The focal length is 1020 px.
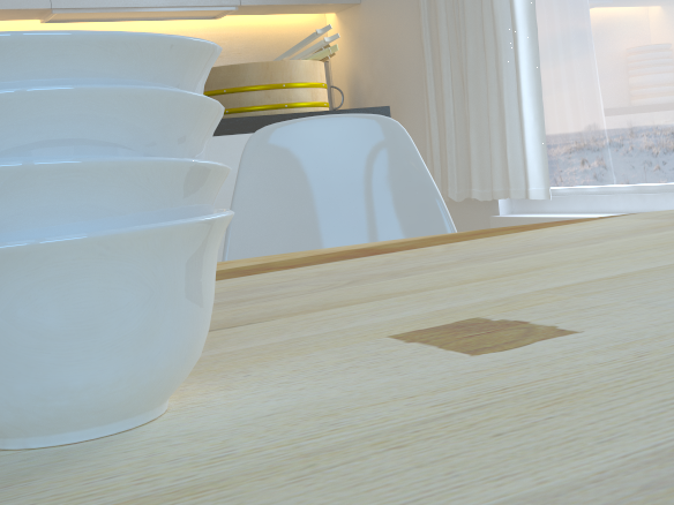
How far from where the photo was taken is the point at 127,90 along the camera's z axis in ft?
1.26

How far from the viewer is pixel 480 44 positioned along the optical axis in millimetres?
3766

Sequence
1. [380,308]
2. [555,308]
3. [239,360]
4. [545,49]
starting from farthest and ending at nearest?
[545,49] → [380,308] → [555,308] → [239,360]

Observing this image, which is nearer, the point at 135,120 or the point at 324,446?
the point at 324,446

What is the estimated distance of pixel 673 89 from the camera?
3.17 metres

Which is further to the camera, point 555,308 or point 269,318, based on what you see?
point 269,318

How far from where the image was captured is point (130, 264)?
0.39 meters

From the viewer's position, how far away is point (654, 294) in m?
0.60

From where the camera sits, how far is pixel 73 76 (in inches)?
14.9

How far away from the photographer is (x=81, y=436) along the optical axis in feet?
1.35

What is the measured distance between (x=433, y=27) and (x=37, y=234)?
3867 millimetres

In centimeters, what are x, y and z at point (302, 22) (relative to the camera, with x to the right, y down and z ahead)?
(-17, -114, 505)

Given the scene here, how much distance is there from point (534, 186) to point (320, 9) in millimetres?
1735

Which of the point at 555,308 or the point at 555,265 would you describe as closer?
the point at 555,308

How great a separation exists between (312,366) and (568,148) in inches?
131

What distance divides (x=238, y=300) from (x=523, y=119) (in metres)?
2.94

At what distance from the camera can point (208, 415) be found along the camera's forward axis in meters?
0.43

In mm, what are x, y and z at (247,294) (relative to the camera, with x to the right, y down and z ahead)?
(-71, 33, 827)

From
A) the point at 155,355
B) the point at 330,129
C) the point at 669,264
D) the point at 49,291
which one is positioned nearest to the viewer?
the point at 49,291

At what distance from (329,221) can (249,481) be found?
1.31 metres

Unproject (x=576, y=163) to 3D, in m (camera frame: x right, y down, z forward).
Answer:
(0.87, -0.33, 3.66)

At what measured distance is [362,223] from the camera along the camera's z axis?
1637mm

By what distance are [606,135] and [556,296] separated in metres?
3.00
